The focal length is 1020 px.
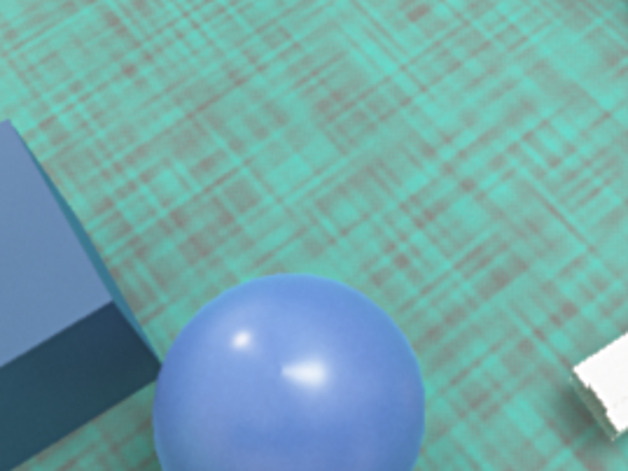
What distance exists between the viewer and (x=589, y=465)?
0.543 feet

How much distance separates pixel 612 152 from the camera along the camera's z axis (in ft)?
0.616

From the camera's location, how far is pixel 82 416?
0.173 metres

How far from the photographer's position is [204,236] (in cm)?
18.9
